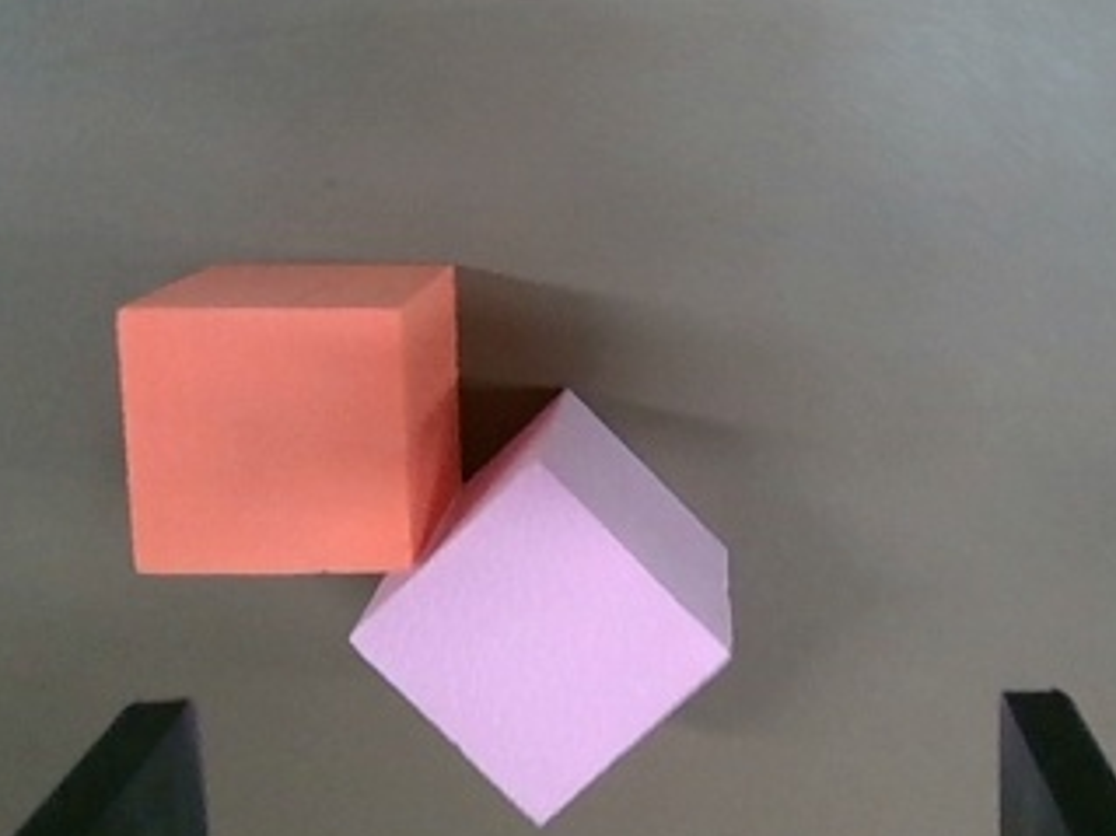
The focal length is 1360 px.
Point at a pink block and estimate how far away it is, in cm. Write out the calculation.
Pixel: (564, 613)
Edge pixels: (443, 728), (673, 498)
Size in pixels = sqrt((673 - 443)**2 + (728 - 498)**2) = 325 px
True size ~ 7.6 cm
Distance = focal length * true size / size in pixels = 1360 * 7.6 / 325 = 31.8 cm
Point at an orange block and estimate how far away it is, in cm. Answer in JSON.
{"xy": [292, 390], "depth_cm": 28.9}
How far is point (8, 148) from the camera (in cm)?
34.8
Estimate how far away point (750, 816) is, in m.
0.362
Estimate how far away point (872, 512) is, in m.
0.350
